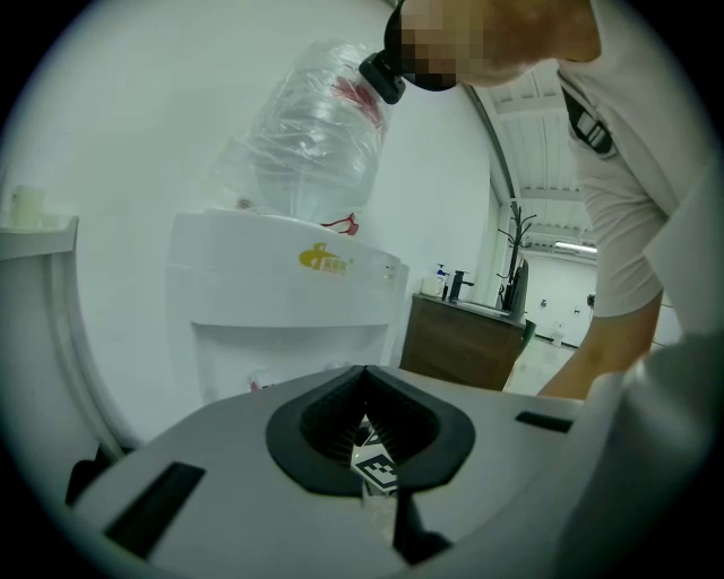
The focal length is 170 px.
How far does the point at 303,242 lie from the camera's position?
0.516ft

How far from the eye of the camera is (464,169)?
2.920ft

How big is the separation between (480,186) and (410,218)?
40.15 inches

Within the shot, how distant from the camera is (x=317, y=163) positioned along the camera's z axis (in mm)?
192

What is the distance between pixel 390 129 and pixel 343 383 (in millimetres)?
786

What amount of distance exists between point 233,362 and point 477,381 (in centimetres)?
77.0

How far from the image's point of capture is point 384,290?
230 mm

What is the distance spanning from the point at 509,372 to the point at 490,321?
8.08 inches

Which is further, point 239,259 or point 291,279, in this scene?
point 291,279

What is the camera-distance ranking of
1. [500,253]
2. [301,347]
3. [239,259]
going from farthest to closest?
[500,253] > [301,347] > [239,259]

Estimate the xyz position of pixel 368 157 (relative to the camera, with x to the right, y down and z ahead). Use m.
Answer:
(0.008, -0.196, 0.221)

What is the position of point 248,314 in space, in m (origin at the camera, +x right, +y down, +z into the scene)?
(-0.107, 0.026, 0.141)

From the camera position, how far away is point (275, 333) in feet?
0.539

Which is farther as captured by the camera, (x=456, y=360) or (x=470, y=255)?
(x=470, y=255)

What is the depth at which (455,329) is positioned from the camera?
635 millimetres

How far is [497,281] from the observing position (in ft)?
6.019

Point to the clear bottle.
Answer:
[311,141]

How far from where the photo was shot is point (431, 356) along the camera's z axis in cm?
70.1
